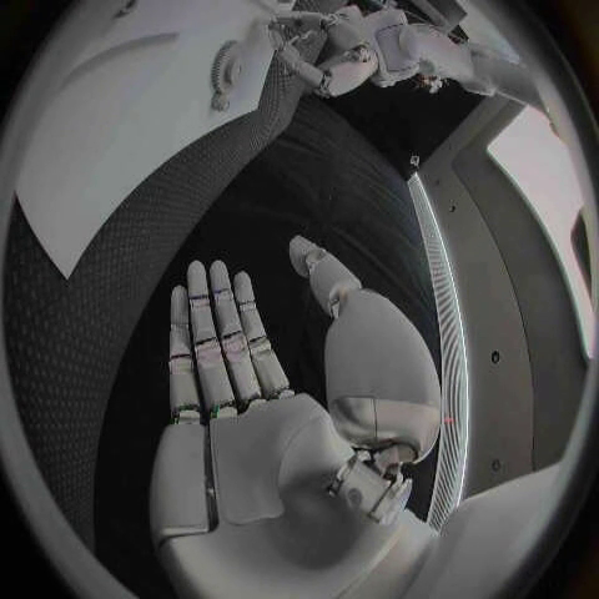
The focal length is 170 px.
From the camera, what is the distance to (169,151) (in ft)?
0.43

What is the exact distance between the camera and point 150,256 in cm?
19.2

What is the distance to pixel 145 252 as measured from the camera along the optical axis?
176 mm

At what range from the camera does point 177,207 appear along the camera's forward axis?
0.698 ft

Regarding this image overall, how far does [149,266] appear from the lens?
7.75 inches

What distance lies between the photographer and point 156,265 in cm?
21.7

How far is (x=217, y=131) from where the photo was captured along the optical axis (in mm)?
204

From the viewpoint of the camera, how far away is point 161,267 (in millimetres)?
236
